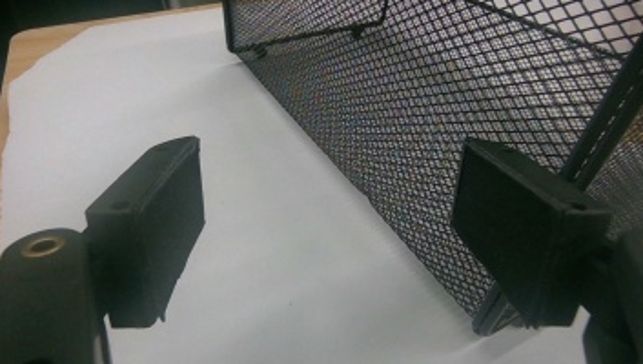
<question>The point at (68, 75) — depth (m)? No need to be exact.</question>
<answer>about 0.33 metres</answer>
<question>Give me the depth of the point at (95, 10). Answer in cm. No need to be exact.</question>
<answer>about 138 centimetres</answer>
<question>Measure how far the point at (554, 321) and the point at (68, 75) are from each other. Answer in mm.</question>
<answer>about 388 millimetres</answer>
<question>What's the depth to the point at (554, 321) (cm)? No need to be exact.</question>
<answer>about 8 centimetres</answer>
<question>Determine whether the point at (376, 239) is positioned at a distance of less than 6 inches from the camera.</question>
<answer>nope</answer>
